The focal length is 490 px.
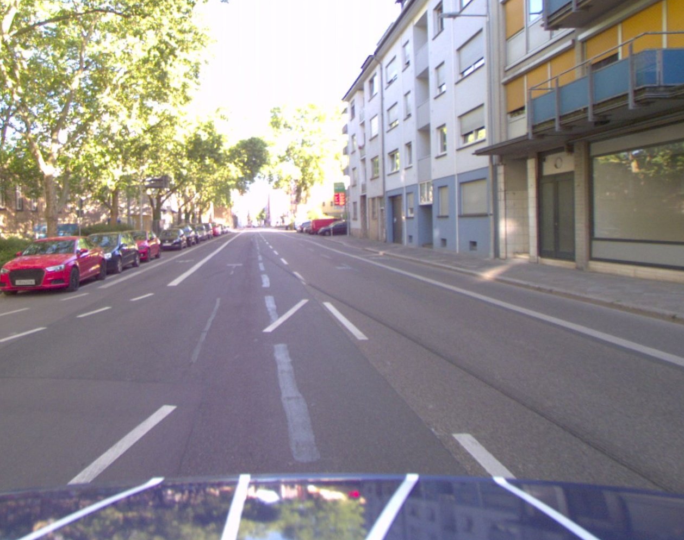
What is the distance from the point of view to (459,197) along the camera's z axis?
22.0 metres

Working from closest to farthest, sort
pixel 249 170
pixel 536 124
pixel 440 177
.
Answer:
pixel 536 124
pixel 440 177
pixel 249 170

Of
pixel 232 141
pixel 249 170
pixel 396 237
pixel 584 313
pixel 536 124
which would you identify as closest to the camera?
pixel 584 313

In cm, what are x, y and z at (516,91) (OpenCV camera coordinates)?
(547, -591, 1722)

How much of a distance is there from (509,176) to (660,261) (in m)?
6.61

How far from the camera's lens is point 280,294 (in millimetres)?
11496

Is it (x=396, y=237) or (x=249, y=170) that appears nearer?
(x=396, y=237)

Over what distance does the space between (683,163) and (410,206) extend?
15367 mm

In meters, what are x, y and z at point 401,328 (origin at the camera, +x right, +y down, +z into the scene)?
(0.81, 0.88, 8.15)

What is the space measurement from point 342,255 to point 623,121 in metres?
14.3

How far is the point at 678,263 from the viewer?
1187 centimetres

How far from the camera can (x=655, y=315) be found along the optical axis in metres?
9.39

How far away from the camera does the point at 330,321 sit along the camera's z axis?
855cm

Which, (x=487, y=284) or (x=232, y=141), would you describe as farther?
(x=232, y=141)

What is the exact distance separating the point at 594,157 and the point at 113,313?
40.5 ft

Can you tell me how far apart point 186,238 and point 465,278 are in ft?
72.0

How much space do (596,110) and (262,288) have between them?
328 inches

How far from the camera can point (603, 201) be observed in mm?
14278

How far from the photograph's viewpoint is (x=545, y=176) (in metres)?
16.0

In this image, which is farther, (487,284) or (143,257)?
(143,257)

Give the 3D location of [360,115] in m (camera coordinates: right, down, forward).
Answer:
(1.13, -12.49, 40.04)

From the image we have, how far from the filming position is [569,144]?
14577 mm

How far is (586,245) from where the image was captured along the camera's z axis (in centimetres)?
1439
